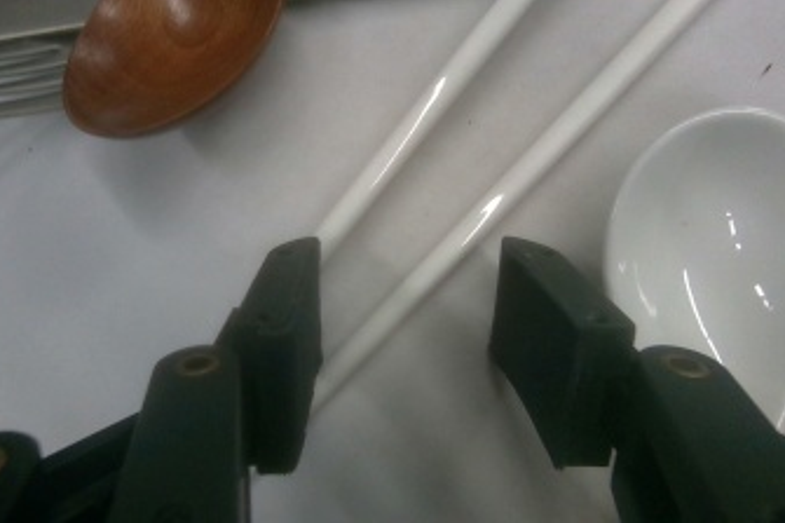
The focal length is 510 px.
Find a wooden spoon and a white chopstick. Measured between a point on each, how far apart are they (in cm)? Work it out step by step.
Wooden spoon: at (181, 22), depth: about 9.8 cm
White chopstick: at (516, 186), depth: about 11.6 cm
Gap across the image: about 7.6 cm
Depth gap = 11.6 - 9.8 = 1.8 cm
Total distance = sqrt(gap across the image^2 + depth gap^2) = sqrt(7.6^2 + 1.8^2) = 7.8 cm
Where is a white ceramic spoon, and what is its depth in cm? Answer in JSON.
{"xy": [729, 226], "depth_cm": 9.8}
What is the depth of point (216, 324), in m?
0.113
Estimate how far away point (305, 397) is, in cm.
7.9
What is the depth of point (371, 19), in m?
0.127
